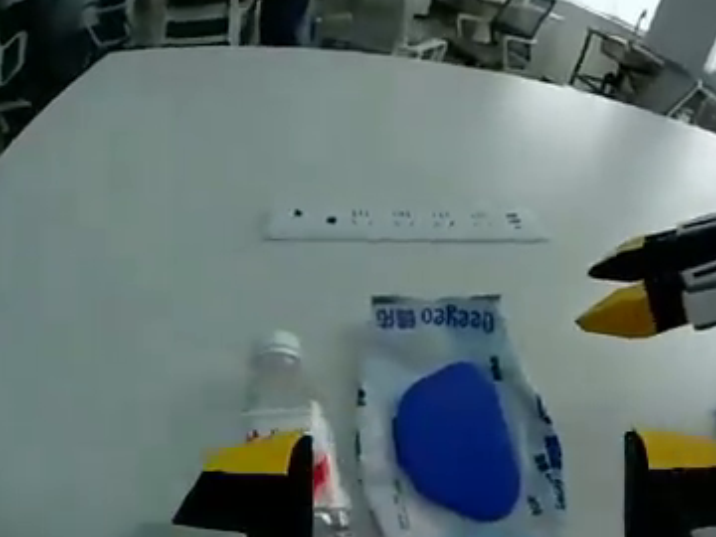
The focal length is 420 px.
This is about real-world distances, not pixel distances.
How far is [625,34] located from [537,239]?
10.156 ft

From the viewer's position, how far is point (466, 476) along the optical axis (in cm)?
22.1

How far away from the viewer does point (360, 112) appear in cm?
58.7

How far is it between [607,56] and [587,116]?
7.311 feet

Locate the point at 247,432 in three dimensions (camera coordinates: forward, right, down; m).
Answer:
(0.193, -0.058, 0.079)

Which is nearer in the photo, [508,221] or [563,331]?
[563,331]

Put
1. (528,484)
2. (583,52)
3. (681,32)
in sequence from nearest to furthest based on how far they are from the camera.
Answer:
(528,484) → (681,32) → (583,52)

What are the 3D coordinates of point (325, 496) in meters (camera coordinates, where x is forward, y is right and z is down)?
(0.172, -0.021, 0.103)

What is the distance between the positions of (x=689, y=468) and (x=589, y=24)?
12.350 ft

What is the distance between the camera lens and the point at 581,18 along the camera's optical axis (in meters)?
2.75

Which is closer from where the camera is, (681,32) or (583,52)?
(681,32)

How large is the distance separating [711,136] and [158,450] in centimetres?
153.7

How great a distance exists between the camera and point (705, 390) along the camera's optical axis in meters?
0.27

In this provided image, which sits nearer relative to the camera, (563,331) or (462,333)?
(462,333)

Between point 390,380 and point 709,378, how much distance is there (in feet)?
1.00

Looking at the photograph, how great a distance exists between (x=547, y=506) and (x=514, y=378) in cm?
9.6

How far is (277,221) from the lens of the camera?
0.39 metres

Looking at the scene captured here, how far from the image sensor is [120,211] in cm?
37.6

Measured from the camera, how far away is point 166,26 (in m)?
1.89

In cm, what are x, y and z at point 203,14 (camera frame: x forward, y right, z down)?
(187.5, -92.9, -131.5)

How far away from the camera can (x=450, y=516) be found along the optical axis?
0.20 m

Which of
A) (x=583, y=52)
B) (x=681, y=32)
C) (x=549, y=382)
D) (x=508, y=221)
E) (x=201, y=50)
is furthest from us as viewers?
(x=583, y=52)

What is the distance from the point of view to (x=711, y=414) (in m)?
0.26
